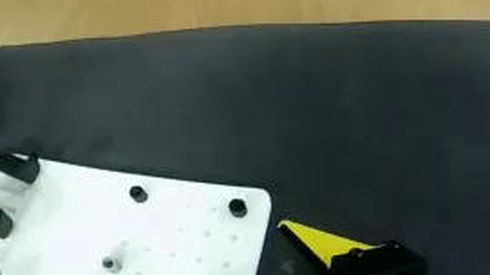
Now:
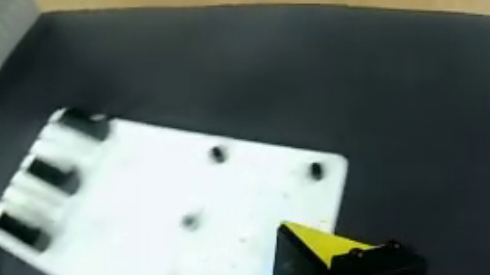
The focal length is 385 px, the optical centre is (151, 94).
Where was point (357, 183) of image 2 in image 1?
[283, 218]
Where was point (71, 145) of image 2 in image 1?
[2, 188]
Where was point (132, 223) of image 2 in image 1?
[58, 265]
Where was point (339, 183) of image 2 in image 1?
[263, 218]
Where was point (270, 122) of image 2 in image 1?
[192, 156]
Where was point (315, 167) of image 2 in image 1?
[237, 203]
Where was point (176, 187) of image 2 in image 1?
[98, 227]
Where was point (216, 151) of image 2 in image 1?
[137, 190]
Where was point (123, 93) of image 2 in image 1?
[52, 131]
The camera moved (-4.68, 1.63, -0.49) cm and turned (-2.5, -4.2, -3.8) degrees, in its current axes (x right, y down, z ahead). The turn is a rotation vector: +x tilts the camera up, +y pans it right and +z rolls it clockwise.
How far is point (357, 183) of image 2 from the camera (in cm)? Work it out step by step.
In image 1: (283, 218)
Lens distortion: too large to triangulate
Depth by eye ≈ 24.9 cm
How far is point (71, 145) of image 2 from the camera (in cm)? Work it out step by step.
In image 1: (2, 188)
Lens distortion: too large to triangulate
Depth by eye ≈ 37.6 cm
